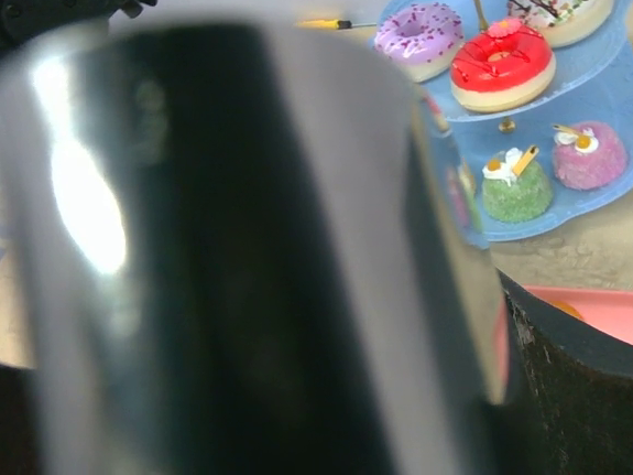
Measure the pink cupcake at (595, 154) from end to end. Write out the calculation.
True size ≈ 5.2 cm
Edges: (554, 158), (625, 152)
Size in the image = √((625 − 554)² + (158 − 152)²) = 71 px
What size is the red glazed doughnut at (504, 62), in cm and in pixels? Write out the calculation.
True size ≈ 6.7 cm
Edges: (458, 100), (544, 39)
Size in the image = √((544 − 458)² + (100 − 39)²) = 105 px
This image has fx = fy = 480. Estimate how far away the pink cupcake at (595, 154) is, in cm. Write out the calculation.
Depth = focal length × true size ÷ size in the image = 480 × 5.2 ÷ 71 = 35.2 cm
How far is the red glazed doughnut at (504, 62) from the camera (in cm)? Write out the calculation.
Depth = focal length × true size ÷ size in the image = 480 × 6.7 ÷ 105 = 30.6 cm
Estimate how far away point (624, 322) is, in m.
0.317
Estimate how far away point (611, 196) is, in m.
0.355
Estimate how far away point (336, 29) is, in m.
0.643
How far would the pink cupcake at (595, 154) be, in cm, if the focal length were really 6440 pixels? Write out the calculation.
Depth = focal length × true size ÷ size in the image = 6440 × 5.2 ÷ 71 = 471.7 cm
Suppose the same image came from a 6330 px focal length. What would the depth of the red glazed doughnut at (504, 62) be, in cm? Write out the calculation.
Depth = focal length × true size ÷ size in the image = 6330 × 6.7 ÷ 105 = 403.9 cm
